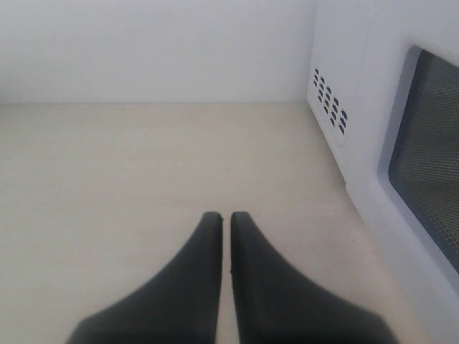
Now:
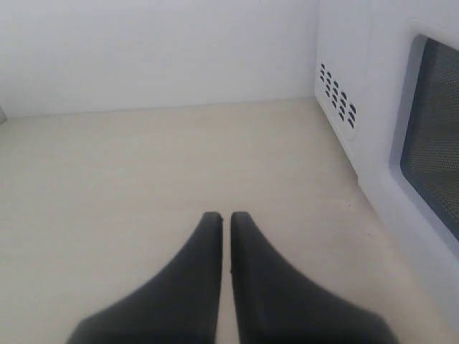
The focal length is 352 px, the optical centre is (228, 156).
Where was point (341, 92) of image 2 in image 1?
[334, 98]
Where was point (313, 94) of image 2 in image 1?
[305, 99]
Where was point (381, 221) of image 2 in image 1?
[366, 228]
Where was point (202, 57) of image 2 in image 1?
[198, 55]
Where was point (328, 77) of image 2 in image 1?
[322, 83]
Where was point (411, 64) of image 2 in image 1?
[404, 75]
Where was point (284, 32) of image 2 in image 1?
[280, 35]
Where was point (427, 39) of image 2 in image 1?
[421, 51]
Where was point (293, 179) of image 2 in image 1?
[282, 182]
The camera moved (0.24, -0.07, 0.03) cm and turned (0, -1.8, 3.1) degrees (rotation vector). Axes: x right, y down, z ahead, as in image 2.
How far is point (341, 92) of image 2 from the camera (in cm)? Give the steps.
Match in image 1: (334, 98)
Lens distortion: small
With the camera's turn undone = (334, 98) rotated by (0, 1.8, -3.1) degrees = (343, 91)
Parallax in x = 343 - 341 = 2 px, too small to triangulate
Depth ≈ 46.2 cm
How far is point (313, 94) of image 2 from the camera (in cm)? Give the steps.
Match in image 1: (305, 99)
Lens distortion: small
With the camera's turn undone = (305, 99) rotated by (0, 1.8, -3.1) degrees = (313, 94)
Parallax in x = 313 - 313 = 0 px, too small to triangulate
Depth ≈ 65.8 cm
